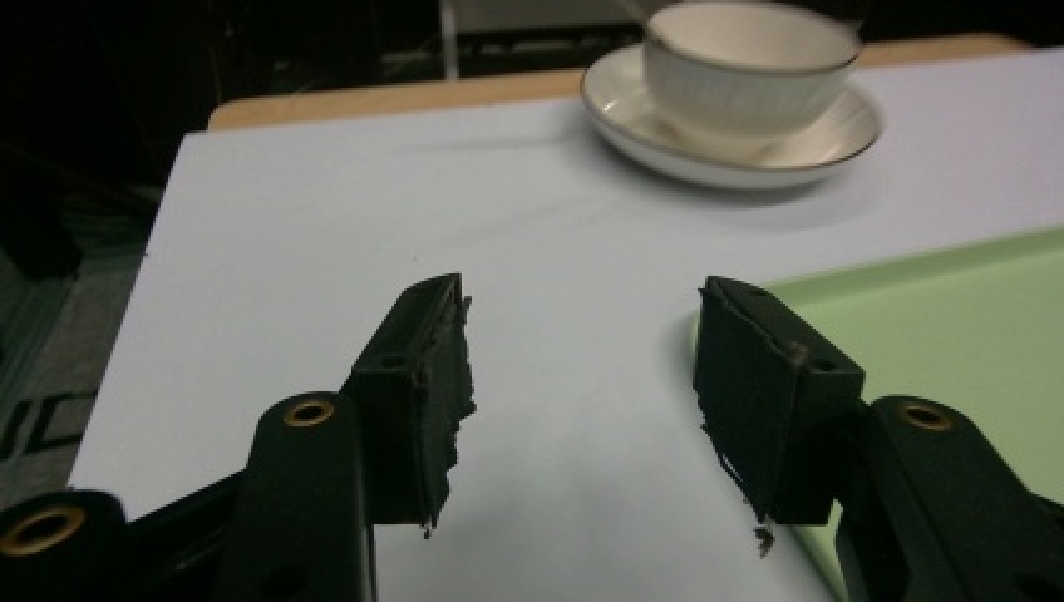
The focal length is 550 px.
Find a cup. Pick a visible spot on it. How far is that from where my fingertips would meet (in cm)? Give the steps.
Where the fingertips would meet: at (581, 332), depth ≈ 11.2 cm
Cup: at (751, 94), depth ≈ 26.9 cm
Forward = object depth − fingertip depth = 26.9 − 11.2 = 15.7 cm
Right of the fingertips ≈ 10.0 cm
Down from the fingertips ≈ -11.0 cm
Straight-line distance = √(forward² + right² + down²) = √(15.7² + 10.0² + (-11.0)²) = 21.6 cm
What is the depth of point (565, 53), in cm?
208.5
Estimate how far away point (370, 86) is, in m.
1.590
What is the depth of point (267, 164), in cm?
31.6
